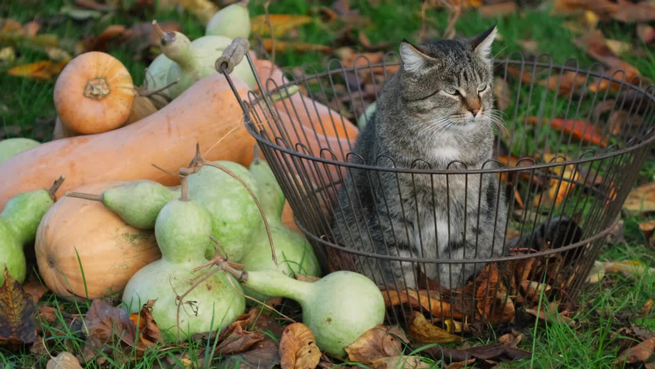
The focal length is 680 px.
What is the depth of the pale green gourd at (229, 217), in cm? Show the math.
Opposite edges: (190, 174), (243, 258)
True size ~ 36.8 cm
Apparent size = sqrt((243 - 190)**2 + (258 - 174)**2) = 99 px
Depth = focal length * true size / apparent size = 680 * 36.8 / 99 = 252.8 cm
